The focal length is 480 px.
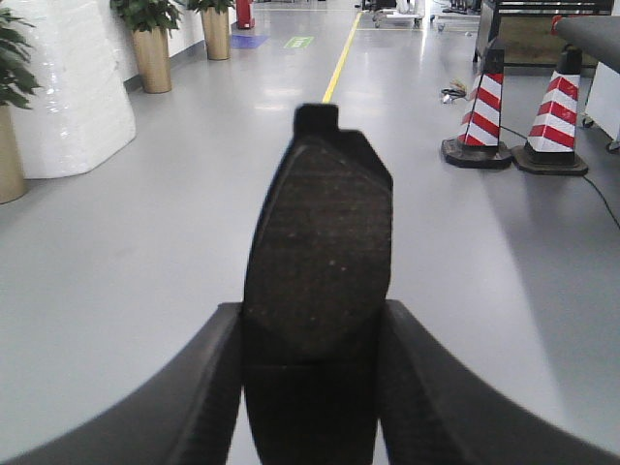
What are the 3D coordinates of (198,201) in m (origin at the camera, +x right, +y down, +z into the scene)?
(-0.553, -0.077, 2.379)

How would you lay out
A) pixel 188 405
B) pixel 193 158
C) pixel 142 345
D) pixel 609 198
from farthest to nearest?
1. pixel 193 158
2. pixel 609 198
3. pixel 142 345
4. pixel 188 405

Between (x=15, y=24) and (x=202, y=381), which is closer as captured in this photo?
(x=202, y=381)

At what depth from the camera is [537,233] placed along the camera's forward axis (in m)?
2.107

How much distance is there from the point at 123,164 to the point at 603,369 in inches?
98.48

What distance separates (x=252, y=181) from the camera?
2550 mm

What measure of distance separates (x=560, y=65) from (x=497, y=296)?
1445mm

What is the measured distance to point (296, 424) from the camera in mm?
126

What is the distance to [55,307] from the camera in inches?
67.09

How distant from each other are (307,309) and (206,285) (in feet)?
5.686

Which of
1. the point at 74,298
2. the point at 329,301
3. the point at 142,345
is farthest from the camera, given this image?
the point at 74,298

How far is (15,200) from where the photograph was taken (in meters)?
2.428

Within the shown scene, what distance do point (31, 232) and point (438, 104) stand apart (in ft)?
9.525

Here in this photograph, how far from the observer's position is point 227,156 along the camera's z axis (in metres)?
2.857

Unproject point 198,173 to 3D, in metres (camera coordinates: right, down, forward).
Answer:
(-0.616, -0.237, 2.650)

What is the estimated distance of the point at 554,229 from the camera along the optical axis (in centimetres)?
213.7

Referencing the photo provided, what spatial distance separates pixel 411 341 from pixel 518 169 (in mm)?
2829

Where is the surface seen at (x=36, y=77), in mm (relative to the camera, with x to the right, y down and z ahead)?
(-1330, -681, 2346)

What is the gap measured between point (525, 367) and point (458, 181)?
1.278 metres

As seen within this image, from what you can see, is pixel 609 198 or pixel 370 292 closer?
pixel 370 292

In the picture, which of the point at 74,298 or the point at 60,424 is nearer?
the point at 60,424

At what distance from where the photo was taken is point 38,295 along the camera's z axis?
5.775ft

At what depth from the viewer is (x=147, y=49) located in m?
3.886
